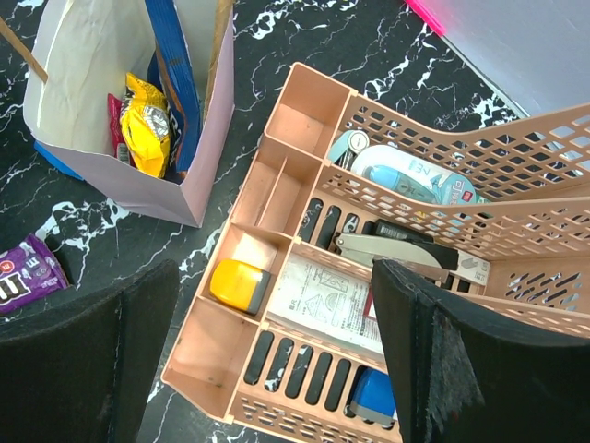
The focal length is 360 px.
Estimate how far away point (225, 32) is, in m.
0.21
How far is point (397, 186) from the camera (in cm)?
40.6
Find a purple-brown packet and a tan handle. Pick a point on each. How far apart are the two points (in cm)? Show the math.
Purple-brown packet: at (31, 272), depth ≈ 34.0 cm
Tan handle: at (23, 53), depth ≈ 17.6 cm
Difference in the image plane ≈ 17.4 cm
Depth difference = 34.0 - 17.6 = 16.4 cm
Total distance = √(difference in the image plane² + depth difference²) = √(17.4² + 16.4²) = 23.9 cm
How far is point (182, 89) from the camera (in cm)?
24.0
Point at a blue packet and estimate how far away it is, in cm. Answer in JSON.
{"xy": [177, 85], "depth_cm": 24.1}
